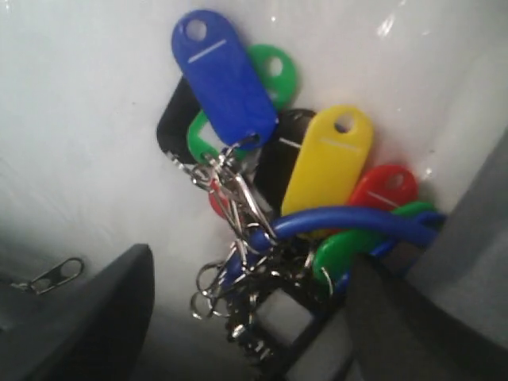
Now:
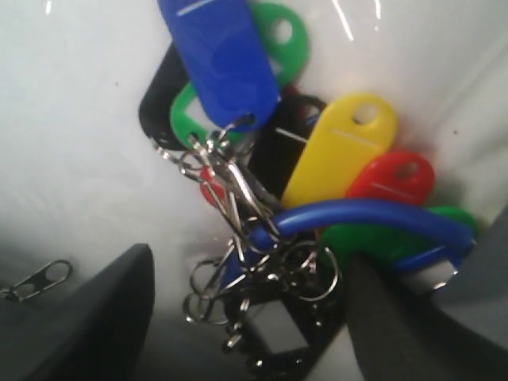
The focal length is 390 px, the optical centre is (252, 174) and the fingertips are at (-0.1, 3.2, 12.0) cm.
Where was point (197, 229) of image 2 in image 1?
[204, 236]
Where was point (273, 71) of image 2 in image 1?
[269, 98]
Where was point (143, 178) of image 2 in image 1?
[159, 188]
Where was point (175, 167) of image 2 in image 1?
[187, 177]
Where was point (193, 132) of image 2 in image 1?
[206, 151]
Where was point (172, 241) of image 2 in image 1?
[182, 247]
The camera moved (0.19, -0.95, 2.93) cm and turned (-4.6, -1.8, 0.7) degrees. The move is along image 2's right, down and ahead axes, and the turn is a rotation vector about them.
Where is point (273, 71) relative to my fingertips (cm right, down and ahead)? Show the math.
In image 1: (269, 98)
Lens distortion: small
Without the rotation = (269, 98) rotated by (4.6, 1.8, -0.7) degrees = (281, 64)
Disparity in x = 281 − 273 = 8 px, too small to triangulate
Estimated depth ≈ 10.8 cm
Right of the camera = (x − centre x) × depth ÷ focal length = (273 − 252) × 10.8 ÷ 390 = 0.6 cm
Down from the camera = (y − centre y) × depth ÷ focal length = (71 − 174) × 10.8 ÷ 390 = -2.9 cm
From the fingertips = (right, down, depth) − fingertips = (0.6, -2.9, 10.8) − (-0.1, 3.2, 12.0) = (0.7, -6.1, -1.2) cm
If I closed now, would that point be between the fingertips? no
